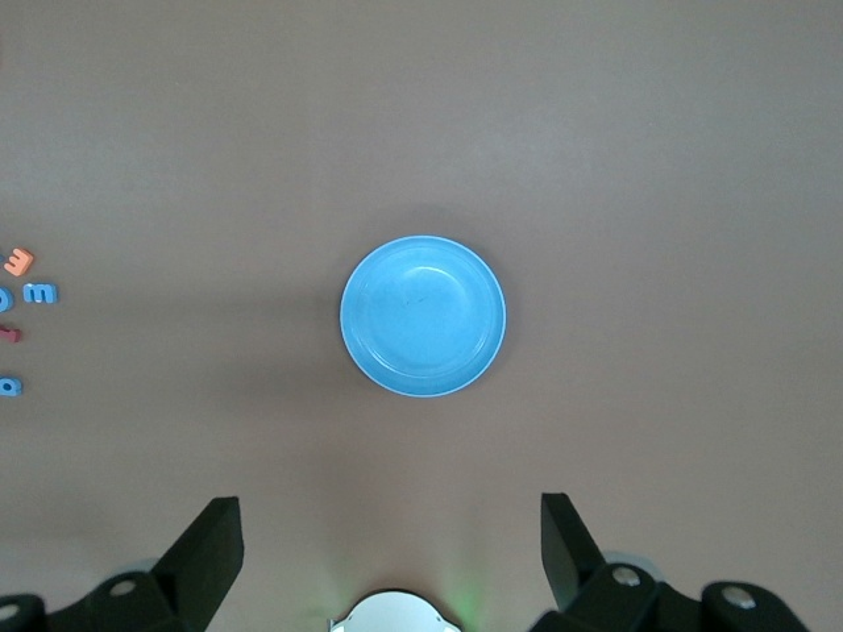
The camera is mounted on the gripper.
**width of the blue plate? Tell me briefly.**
About 20.0cm, judging by the image.

